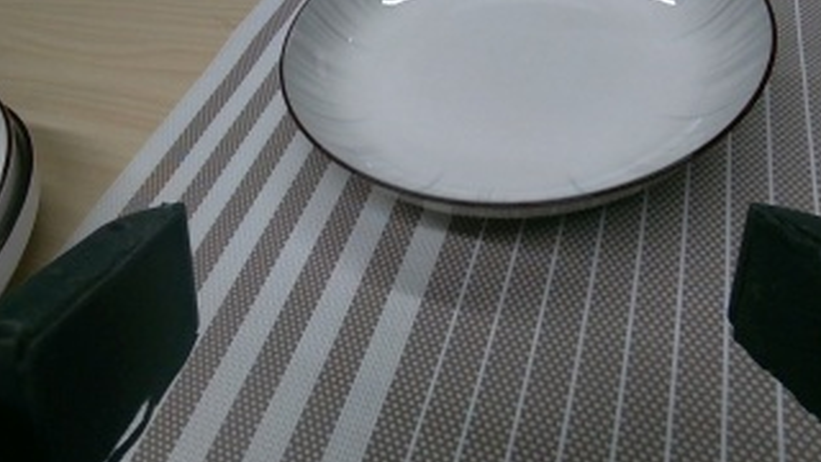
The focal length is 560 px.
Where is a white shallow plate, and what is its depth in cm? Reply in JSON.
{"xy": [529, 50], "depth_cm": 24.6}
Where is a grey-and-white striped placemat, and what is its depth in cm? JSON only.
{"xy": [537, 309], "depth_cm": 17.3}
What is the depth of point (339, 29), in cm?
25.1
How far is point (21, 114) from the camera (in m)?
0.288
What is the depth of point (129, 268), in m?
0.069
